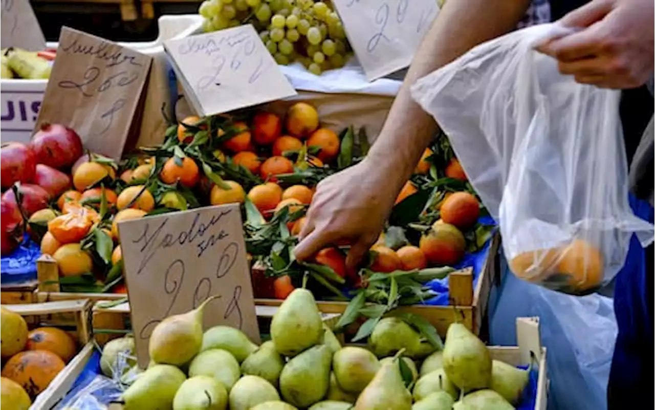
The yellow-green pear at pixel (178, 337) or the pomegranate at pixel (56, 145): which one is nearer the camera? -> the yellow-green pear
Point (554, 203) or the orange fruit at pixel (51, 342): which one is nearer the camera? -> point (554, 203)
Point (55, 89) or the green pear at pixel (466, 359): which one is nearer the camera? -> the green pear at pixel (466, 359)
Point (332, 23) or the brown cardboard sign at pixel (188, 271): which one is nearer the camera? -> the brown cardboard sign at pixel (188, 271)
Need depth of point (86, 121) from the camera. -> roughly 258 cm
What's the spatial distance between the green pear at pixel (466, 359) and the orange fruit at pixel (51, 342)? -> roughly 61 cm
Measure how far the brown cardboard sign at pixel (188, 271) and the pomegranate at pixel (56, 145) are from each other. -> roughly 67 cm
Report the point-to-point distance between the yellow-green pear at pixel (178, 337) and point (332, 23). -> roughly 104 cm
